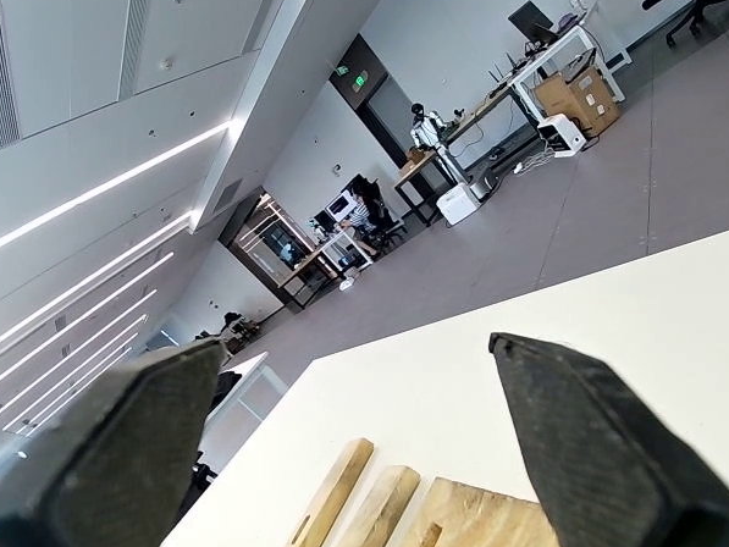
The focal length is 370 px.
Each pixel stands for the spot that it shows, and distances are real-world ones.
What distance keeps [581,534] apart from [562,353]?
0.03 meters

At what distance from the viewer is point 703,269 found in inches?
11.77

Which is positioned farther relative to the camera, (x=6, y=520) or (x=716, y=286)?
(x=716, y=286)

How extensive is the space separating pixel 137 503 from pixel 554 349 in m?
0.08

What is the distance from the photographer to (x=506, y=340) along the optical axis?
0.09 metres

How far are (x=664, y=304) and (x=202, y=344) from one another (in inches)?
13.93

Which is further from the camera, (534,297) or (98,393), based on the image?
(534,297)

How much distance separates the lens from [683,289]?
297mm

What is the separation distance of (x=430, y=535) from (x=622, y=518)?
238 mm

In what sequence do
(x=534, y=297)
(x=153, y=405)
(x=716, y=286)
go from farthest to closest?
(x=534, y=297) > (x=716, y=286) > (x=153, y=405)

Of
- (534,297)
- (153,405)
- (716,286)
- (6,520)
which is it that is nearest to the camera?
(6,520)

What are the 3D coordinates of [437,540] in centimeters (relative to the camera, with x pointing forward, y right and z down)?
(23.3, 4.9, 17.9)

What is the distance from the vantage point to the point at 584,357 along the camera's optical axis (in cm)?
7.1

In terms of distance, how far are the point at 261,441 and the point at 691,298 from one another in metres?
0.76

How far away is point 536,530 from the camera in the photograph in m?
0.19

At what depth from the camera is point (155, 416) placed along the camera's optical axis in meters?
0.07

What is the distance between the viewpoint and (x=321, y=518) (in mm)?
358

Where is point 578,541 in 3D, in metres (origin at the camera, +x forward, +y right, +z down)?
(0.061, 0.038, 0.047)

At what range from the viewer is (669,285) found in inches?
12.25

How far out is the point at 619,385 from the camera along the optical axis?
64mm

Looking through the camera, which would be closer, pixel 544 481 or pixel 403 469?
pixel 544 481

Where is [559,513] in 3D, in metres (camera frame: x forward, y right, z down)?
(0.067, 0.038, 0.046)

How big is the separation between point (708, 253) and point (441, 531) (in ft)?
1.02
